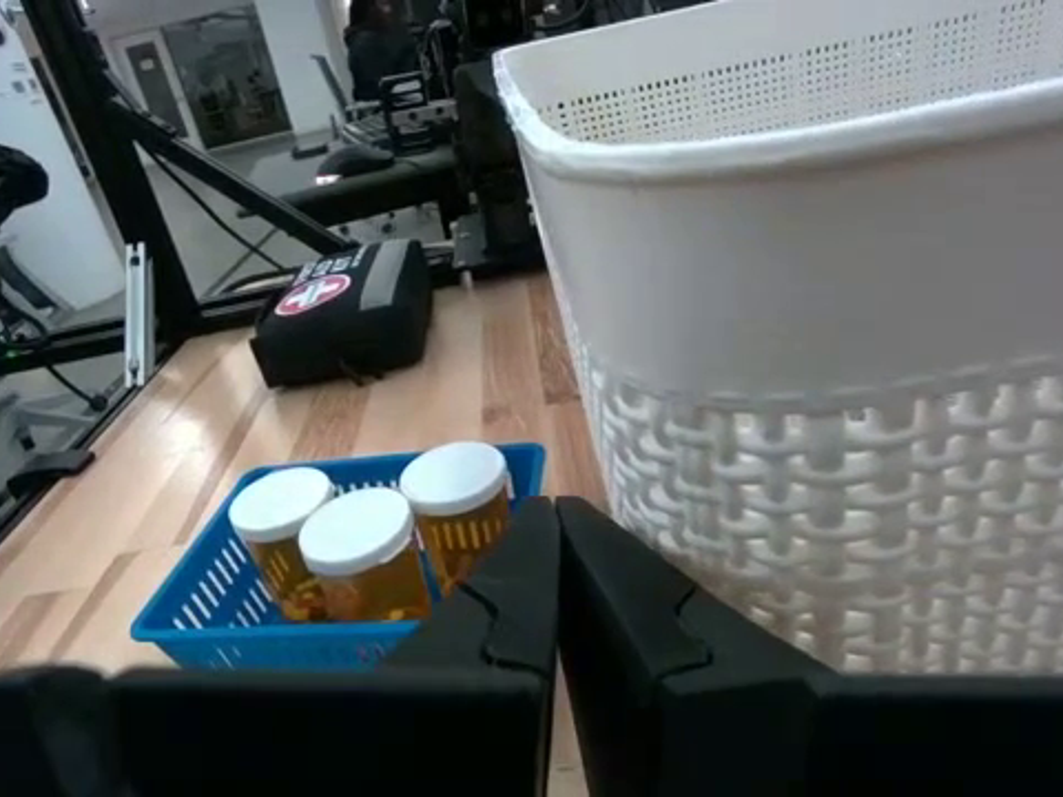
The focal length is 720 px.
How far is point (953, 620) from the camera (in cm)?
8.1
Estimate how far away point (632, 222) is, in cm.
6.6
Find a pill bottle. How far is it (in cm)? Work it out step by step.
Pixel: (359, 532)
Edges: (311, 571), (415, 549)
Size in pixels = √((415 - 311)² + (571 - 549)²) = 106 px
Actual size ≈ 4.0 cm
Distance = focal length · actual size / size in pixels = 720 · 4.0 / 106 = 27.2 cm
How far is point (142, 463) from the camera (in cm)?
52.9
